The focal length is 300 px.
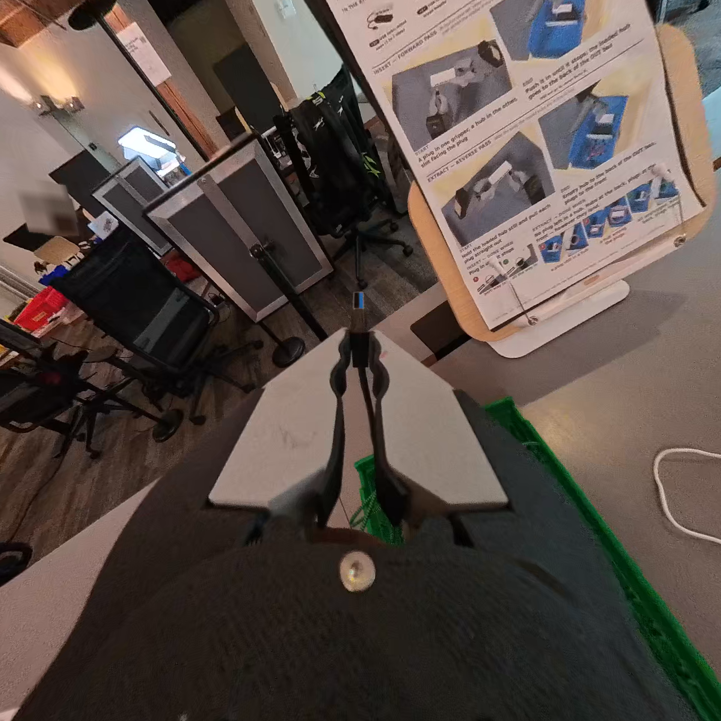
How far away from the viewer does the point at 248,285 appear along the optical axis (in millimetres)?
692

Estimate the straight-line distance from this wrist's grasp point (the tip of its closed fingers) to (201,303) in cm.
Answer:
191.2

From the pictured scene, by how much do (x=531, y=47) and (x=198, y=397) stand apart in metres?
2.156

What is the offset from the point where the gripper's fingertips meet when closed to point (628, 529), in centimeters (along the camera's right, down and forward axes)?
(28.8, 19.6, 17.2)

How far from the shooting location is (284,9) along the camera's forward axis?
15.637 feet

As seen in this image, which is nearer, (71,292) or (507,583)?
(507,583)

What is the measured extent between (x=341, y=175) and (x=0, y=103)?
6079 mm

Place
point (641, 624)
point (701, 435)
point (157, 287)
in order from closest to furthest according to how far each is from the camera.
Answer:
1. point (641, 624)
2. point (701, 435)
3. point (157, 287)

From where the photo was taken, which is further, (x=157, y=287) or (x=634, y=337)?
(x=157, y=287)

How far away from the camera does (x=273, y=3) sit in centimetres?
468.3

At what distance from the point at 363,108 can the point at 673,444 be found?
2.525 meters

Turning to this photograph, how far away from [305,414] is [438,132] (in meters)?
0.380

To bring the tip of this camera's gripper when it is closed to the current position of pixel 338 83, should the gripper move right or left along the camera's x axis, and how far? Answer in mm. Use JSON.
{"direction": "left", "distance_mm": 101}

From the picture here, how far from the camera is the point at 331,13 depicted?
0.317m

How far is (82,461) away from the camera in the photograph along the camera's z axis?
2.304 meters

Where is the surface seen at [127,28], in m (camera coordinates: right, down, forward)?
(-2.330, -3.327, 3.030)

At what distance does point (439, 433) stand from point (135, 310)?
1811 mm

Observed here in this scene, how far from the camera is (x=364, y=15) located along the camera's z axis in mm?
318

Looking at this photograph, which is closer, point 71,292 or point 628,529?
point 628,529

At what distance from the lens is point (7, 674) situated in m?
0.548

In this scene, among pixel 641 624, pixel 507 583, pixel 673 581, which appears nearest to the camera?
pixel 507 583

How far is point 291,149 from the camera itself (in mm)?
1451

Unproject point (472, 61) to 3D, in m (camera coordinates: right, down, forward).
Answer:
(0.119, -0.320, 0.323)

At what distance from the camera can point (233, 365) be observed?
7.264 ft

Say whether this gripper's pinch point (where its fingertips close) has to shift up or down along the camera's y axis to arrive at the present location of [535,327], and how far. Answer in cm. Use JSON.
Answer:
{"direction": "up", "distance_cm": 4.0}

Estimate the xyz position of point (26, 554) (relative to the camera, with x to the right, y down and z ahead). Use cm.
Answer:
(-152.8, 88.8, 138.6)

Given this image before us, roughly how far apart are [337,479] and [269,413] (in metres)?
0.027
